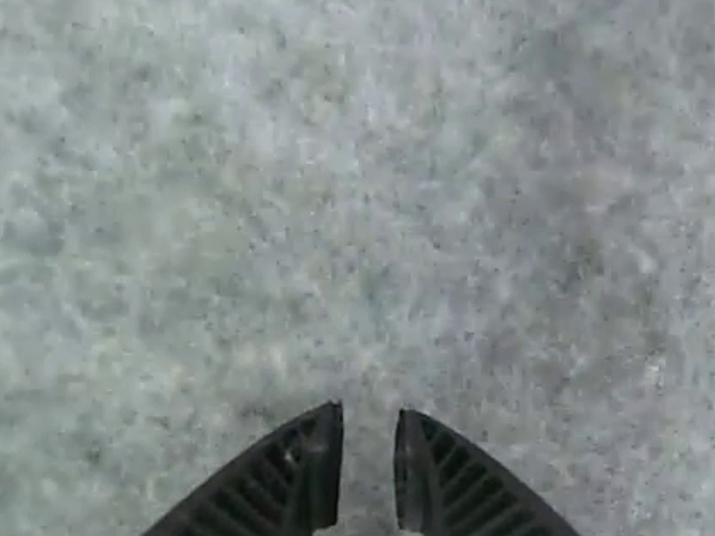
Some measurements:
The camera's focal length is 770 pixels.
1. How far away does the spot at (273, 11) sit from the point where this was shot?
137 millimetres
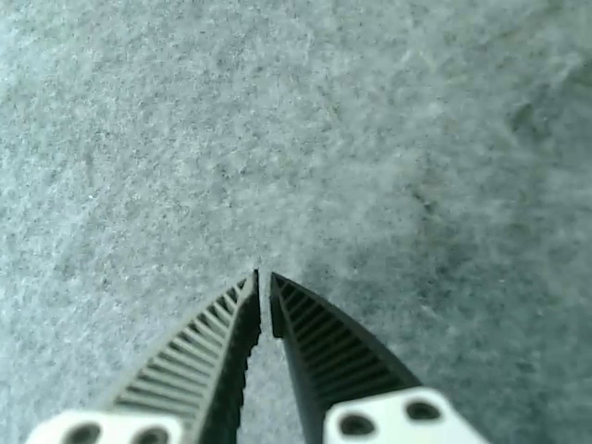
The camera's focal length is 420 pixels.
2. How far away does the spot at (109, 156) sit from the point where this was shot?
171 millimetres
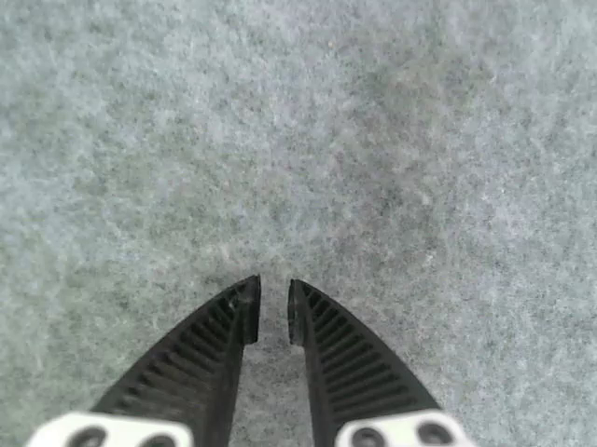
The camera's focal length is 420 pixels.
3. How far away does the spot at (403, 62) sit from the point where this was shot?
147 millimetres
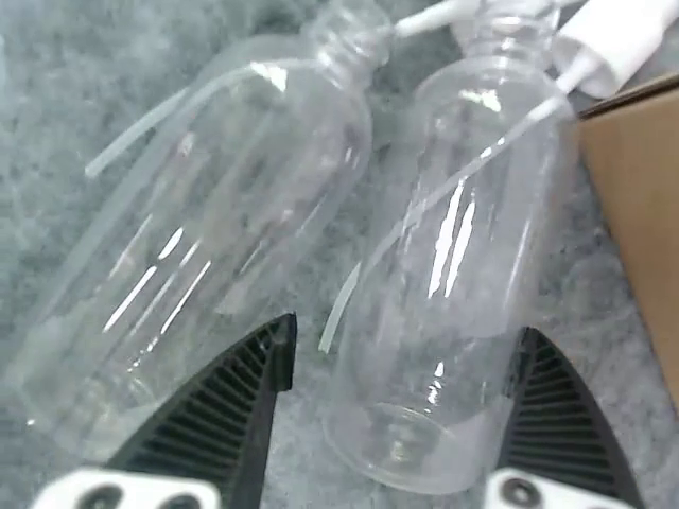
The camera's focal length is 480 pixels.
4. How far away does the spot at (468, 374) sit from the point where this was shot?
139 millimetres
